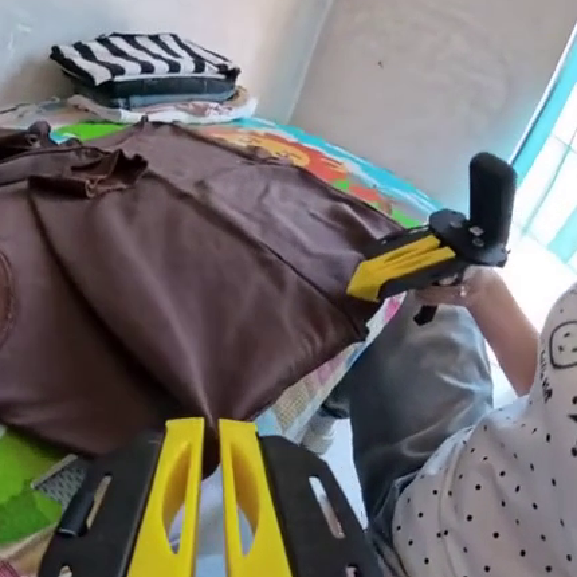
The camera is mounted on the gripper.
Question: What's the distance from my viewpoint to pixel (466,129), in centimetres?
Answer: About 176.7 cm.

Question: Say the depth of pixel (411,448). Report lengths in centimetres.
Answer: About 57.5 cm.

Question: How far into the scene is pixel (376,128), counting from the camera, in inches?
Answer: About 76.7 in.

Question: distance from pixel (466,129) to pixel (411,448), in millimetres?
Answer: About 1733 mm.

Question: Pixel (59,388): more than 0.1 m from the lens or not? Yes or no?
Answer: Yes.

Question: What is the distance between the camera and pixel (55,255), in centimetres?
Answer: About 32.9 cm.

